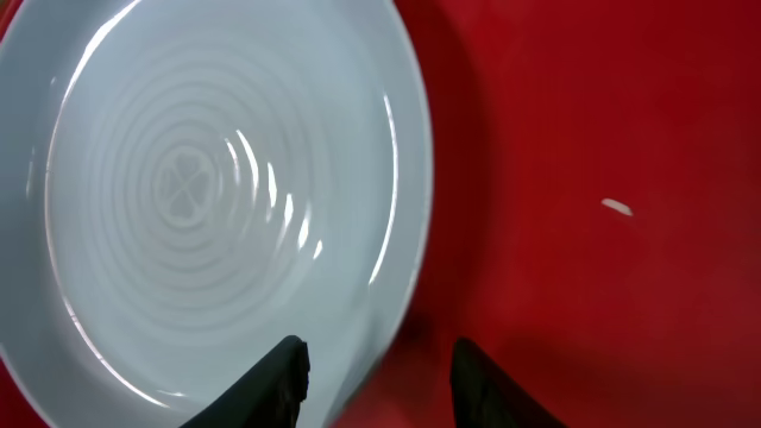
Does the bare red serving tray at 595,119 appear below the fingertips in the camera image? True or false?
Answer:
False.
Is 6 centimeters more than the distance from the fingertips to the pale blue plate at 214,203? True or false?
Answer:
False
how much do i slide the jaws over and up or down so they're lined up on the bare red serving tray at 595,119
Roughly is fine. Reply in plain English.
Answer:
It needs 6 centimeters to the right and 5 centimeters up.
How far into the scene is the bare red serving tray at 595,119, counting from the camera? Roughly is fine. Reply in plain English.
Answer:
10 centimeters, roughly.
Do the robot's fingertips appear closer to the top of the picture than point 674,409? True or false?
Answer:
True.
